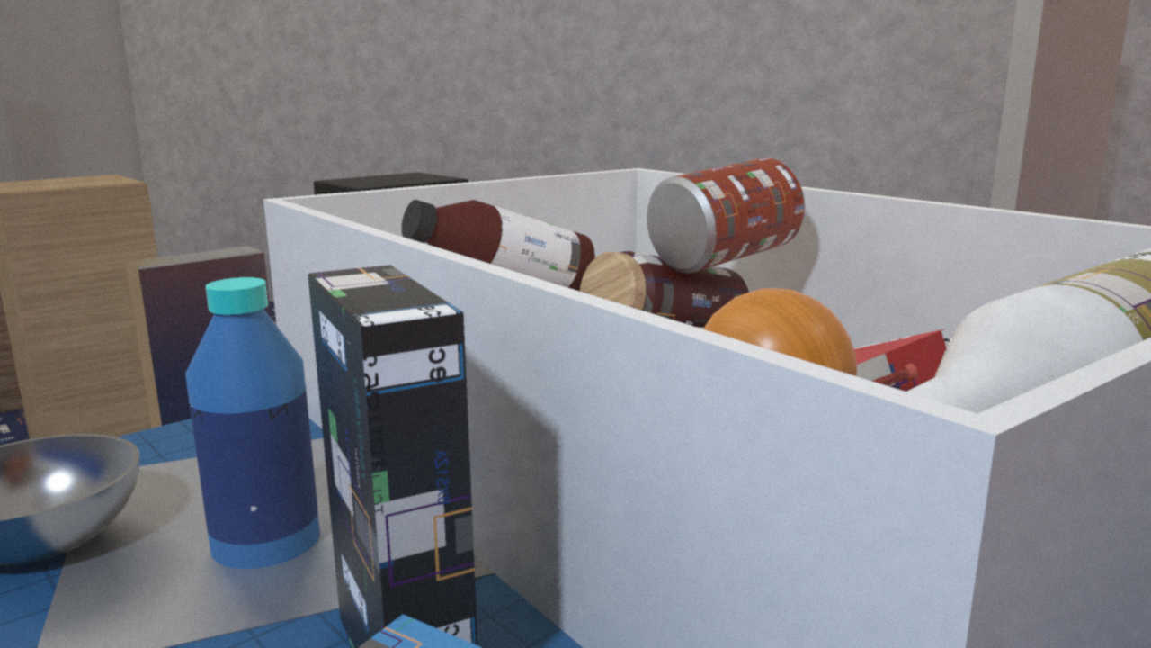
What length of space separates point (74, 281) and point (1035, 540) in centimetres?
222.9

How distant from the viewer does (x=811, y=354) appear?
1.227 feet

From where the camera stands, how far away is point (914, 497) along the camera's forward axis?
24.3 centimetres

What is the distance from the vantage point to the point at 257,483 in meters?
0.456

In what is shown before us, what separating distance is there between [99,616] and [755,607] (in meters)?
0.333

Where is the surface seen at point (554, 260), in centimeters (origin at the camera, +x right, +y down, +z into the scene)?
(-1.7, -5.0, 66.0)

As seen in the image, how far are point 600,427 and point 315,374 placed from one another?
0.360 m

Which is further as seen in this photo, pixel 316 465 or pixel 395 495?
pixel 316 465

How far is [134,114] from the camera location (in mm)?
4510

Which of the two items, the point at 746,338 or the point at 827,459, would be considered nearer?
the point at 827,459

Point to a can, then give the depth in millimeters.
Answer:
(725,213), 619 millimeters

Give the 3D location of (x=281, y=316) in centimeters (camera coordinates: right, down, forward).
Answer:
(-24.1, -0.6, 69.5)

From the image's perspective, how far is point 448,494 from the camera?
1.075 ft

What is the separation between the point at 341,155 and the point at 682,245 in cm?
379.7

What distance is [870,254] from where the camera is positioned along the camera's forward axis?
68.8 cm

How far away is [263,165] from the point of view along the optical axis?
14.165 ft

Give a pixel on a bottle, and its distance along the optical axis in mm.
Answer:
(252,432), 448 mm

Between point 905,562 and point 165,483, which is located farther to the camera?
point 165,483

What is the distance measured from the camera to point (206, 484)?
462mm
